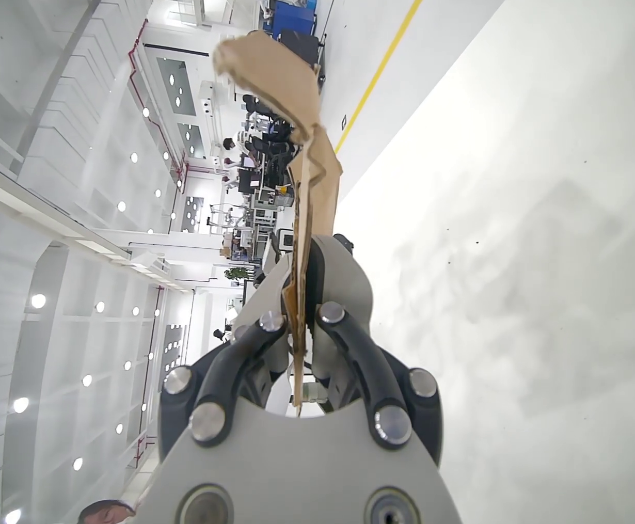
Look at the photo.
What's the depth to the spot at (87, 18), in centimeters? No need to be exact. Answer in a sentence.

The distance between the lens and the spot at (87, 18) is 312 centimeters.

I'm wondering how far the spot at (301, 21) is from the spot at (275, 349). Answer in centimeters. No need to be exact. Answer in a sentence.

The direct distance between the spot at (275, 349) and the spot at (301, 21) works out to 456 centimeters.

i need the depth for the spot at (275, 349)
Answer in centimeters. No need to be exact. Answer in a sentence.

In camera coordinates, the spot at (275, 349) has a depth of 9 centimeters.

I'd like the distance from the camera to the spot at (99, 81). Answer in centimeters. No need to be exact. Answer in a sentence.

From the lens, the spot at (99, 81) is about 365 centimeters away.

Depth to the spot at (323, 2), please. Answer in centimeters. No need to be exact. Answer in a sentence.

Measured from the camera, the spot at (323, 2) is 318 centimeters away.

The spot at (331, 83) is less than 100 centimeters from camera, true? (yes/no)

no

